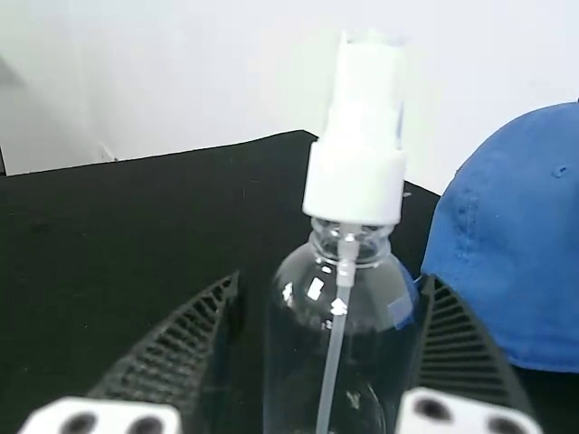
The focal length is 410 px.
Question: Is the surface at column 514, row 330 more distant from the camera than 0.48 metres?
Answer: No

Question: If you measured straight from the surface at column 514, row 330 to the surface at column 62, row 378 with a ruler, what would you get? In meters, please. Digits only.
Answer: 0.216

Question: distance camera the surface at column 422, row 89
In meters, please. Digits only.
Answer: 0.450

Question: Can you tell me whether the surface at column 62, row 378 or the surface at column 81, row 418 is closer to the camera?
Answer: surface at column 81, row 418

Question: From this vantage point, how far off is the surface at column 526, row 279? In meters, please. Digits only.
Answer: 0.197

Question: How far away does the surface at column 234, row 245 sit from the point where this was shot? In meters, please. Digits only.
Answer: 0.299

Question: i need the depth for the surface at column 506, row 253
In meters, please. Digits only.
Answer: 0.203

